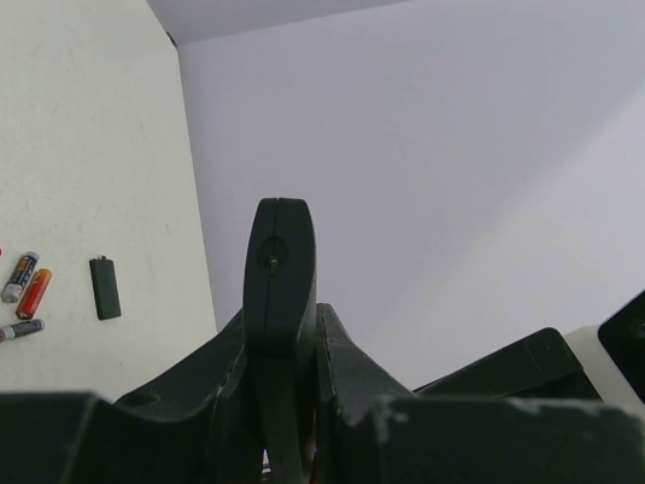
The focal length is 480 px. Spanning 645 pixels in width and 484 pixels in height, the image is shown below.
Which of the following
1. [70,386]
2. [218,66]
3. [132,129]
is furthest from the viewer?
[218,66]

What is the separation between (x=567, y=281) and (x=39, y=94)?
0.830 m

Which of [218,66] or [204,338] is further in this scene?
[218,66]

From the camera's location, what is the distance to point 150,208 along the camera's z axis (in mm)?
606

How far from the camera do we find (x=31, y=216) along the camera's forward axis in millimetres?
350

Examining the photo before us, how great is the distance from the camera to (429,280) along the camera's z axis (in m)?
0.850

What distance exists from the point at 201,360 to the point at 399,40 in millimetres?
937

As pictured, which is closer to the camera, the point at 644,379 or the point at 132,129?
the point at 644,379

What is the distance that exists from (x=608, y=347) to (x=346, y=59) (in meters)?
0.808

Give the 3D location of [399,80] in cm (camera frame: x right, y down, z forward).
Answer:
(14.5, -30.5, 90.7)

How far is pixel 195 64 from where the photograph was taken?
3.066ft

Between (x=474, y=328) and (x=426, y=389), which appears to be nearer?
(x=426, y=389)

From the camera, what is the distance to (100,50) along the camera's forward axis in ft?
1.768

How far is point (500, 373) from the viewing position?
202 mm

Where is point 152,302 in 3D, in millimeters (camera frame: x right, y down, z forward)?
(-203, 72, 558)

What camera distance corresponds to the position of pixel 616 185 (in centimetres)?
86.4

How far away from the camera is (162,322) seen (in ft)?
1.890

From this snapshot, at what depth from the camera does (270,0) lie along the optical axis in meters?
0.853

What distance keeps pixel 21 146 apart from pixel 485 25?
846 millimetres

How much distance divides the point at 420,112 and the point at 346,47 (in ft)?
0.631

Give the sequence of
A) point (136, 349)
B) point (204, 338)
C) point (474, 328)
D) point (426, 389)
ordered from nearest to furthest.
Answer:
1. point (426, 389)
2. point (136, 349)
3. point (204, 338)
4. point (474, 328)

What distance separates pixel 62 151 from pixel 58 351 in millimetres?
177

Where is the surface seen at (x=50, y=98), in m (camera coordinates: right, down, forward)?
(-0.239, -0.126, 0.408)
